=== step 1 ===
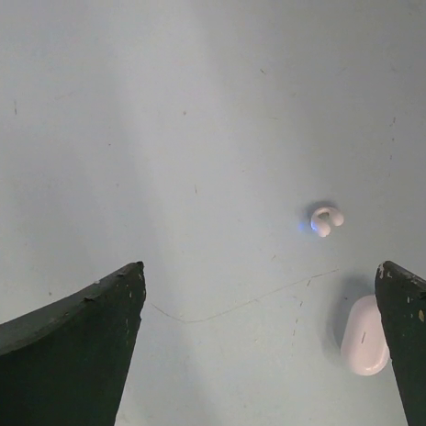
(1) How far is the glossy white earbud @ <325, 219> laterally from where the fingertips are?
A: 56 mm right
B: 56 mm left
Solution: A
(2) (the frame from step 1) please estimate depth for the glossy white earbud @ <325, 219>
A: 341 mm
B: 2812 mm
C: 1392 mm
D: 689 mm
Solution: A
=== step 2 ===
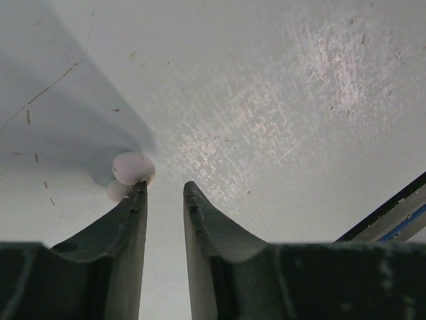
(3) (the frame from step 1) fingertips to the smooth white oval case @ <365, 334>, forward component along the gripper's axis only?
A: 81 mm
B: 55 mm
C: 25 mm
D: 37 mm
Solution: B
